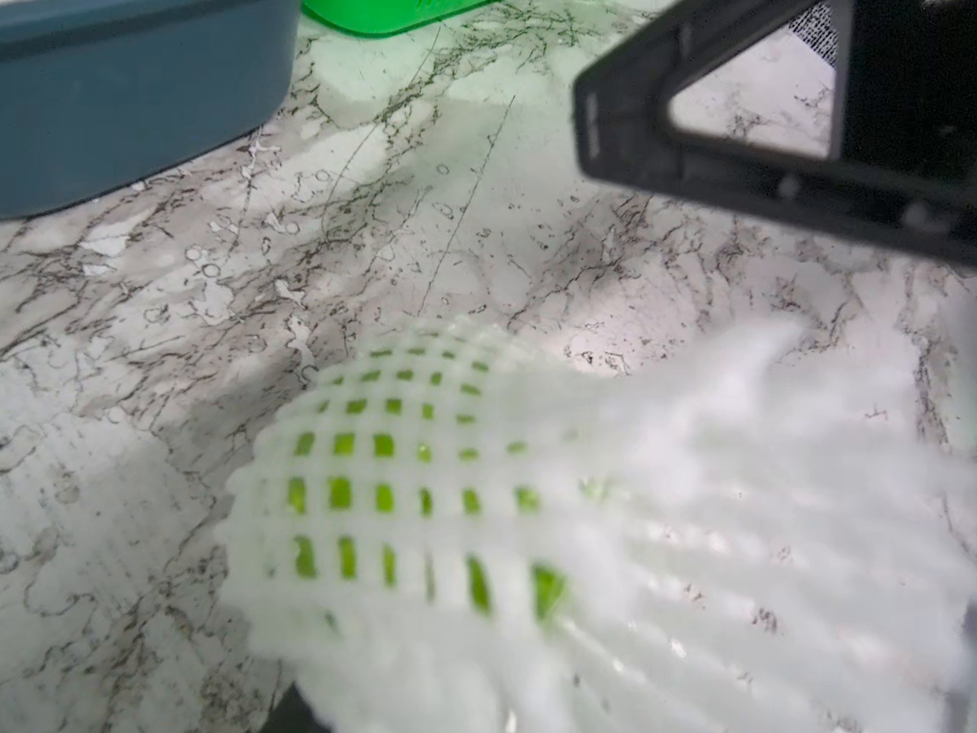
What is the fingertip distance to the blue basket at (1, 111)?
Measured from the fingertips, the blue basket at (1, 111) is 15.3 centimetres away.

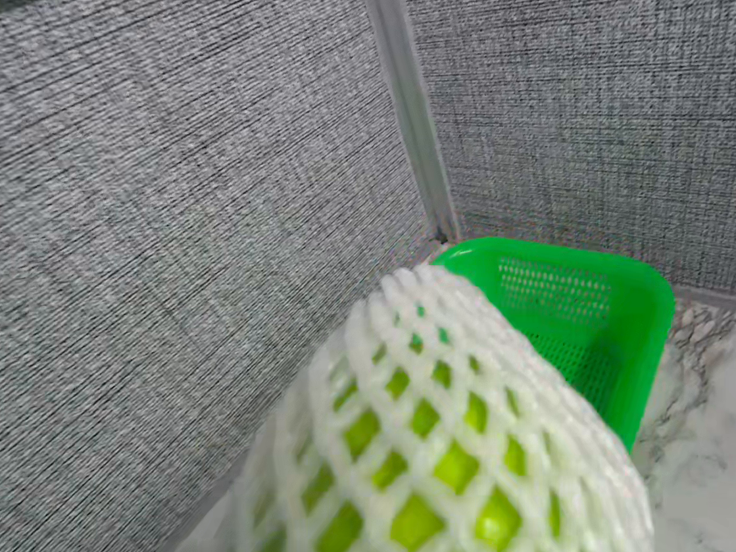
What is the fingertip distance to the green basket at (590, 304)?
Measured from the fingertips, the green basket at (590, 304) is 43.4 centimetres away.

